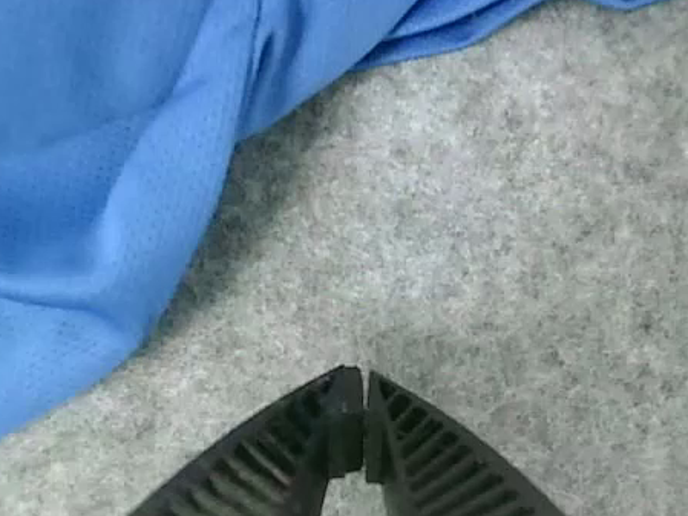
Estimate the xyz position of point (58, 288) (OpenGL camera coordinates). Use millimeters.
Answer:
(-52, -6, -133)

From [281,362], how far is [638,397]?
0.073 meters

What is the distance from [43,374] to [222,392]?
33 millimetres

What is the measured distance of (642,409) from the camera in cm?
13.5

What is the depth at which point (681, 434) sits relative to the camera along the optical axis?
0.134 m

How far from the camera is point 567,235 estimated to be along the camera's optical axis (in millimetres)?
141

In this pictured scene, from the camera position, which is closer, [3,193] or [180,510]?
[180,510]

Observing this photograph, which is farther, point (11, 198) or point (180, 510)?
point (11, 198)

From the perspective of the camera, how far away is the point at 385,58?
0.148 meters

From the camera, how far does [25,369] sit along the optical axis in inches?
5.33

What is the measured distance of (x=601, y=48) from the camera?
0.477ft

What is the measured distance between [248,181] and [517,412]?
0.073 metres

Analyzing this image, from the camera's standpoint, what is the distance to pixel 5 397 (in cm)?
13.6

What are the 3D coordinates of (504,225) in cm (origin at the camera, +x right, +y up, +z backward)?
(3.4, 0.7, -14.2)

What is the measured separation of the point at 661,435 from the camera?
13.4 cm

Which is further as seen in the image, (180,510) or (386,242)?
(386,242)

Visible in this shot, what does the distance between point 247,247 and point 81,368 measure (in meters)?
0.039

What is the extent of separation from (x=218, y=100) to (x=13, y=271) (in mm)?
49

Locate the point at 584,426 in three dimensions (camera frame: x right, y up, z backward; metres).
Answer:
(0.049, -0.034, -0.136)

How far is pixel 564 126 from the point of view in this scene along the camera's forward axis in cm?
14.4

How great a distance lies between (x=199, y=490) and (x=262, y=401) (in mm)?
48
